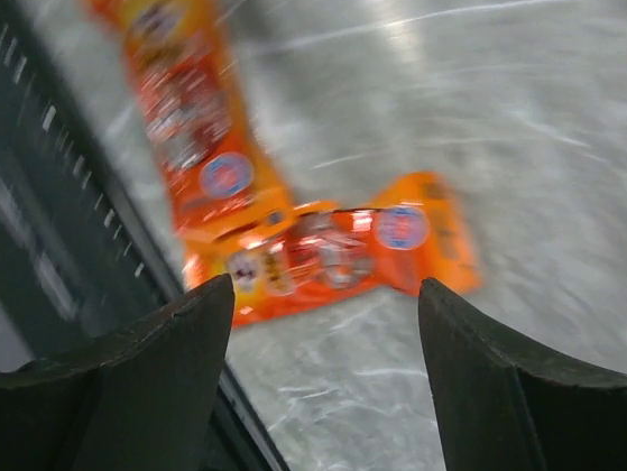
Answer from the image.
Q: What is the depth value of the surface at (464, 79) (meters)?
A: 0.254 meters
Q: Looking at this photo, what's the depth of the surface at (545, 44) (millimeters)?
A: 242 millimeters
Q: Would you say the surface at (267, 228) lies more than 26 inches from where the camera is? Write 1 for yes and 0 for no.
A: 0
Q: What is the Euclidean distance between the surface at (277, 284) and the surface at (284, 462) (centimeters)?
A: 13.9 centimeters
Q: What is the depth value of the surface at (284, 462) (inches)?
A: 12.4 inches
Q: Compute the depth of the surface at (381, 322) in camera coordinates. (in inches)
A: 11.2 inches
